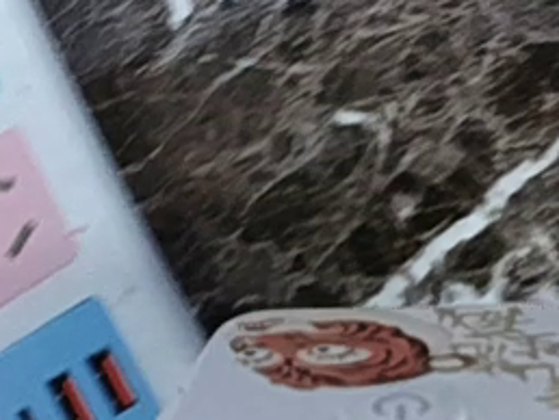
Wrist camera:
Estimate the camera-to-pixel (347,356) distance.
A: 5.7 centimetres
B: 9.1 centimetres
B
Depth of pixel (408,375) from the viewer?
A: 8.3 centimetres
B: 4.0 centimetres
A
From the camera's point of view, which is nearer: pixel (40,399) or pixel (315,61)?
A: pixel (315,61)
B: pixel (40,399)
B
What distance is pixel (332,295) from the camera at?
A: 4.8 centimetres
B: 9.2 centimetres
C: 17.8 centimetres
C
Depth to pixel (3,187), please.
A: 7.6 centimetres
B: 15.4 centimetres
B
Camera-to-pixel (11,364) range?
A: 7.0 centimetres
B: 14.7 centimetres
B
